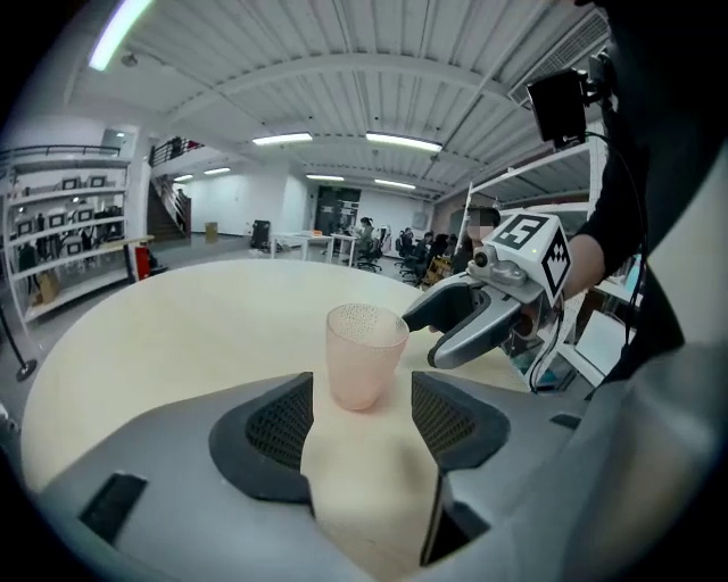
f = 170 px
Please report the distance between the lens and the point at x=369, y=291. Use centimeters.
Roughly 59.2 centimeters.

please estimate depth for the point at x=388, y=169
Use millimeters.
Roughly 4869 millimeters.

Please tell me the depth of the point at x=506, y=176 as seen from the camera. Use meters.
Roughly 1.423 meters.

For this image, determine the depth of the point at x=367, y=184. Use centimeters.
Roughly 524.5 centimeters.

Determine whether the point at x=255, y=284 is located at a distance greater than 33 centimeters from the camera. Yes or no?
Yes.

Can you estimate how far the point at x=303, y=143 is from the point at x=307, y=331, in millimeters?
Roughly 5016 millimeters.

